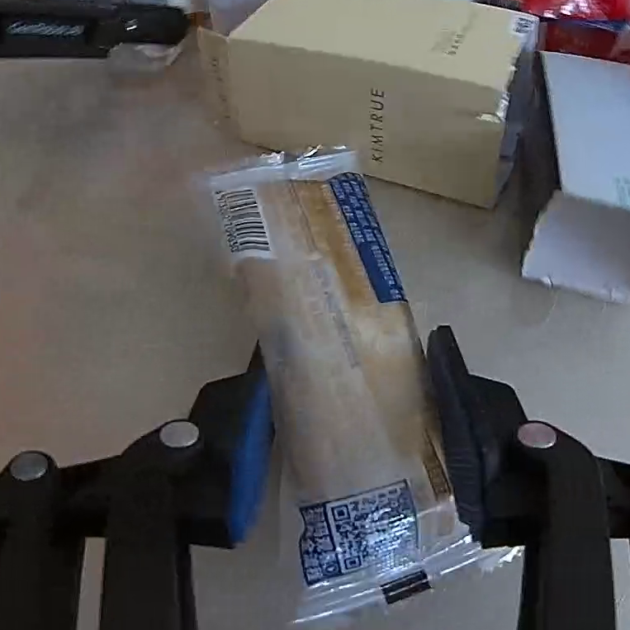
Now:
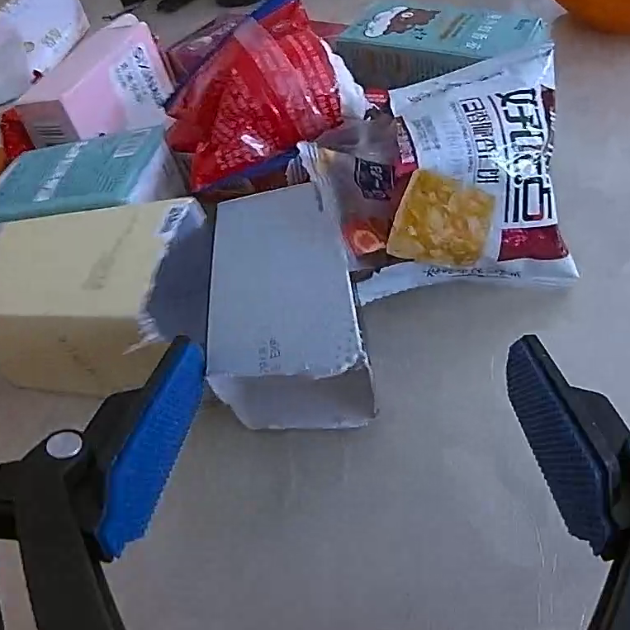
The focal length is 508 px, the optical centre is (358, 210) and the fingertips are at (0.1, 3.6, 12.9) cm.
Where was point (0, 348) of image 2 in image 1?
[271, 92]
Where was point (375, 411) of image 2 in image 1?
out of view
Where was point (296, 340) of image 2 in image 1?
out of view
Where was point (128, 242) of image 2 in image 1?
[476, 28]
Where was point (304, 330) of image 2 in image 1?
out of view
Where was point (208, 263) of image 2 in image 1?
[541, 87]
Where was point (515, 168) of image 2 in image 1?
out of view
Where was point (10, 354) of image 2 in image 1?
[283, 99]
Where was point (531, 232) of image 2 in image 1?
out of view
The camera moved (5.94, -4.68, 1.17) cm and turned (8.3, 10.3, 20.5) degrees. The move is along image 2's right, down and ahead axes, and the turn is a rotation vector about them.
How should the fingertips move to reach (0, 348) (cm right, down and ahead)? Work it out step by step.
Match in image 1: (271, 92)
Lens distortion: too large to triangulate
Estimated depth ≈ 14.0 cm
Right of the camera ≈ -12.5 cm
Down from the camera ≈ 4.8 cm
Offset = (right, down, depth) − fingertips = (-12.5, 4.8, 14.0) − (0.1, 3.6, 12.9) = (-12.6, 1.2, 1.1) cm
Would closing now pinch that exact spot? no
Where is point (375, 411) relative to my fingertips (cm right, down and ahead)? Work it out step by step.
Match in image 1: out of view, so can't triangulate
Estimated depth ≈ 13.0 cm
Right of the camera ≈ 0.5 cm
Down from the camera ≈ 5.4 cm
Offset = (right, down, depth) − fingertips = (0.5, 5.4, 13.0) − (0.1, 3.6, 12.9) = (0.4, 1.8, 0.1) cm
Would closing now pinch that exact spot? maybe
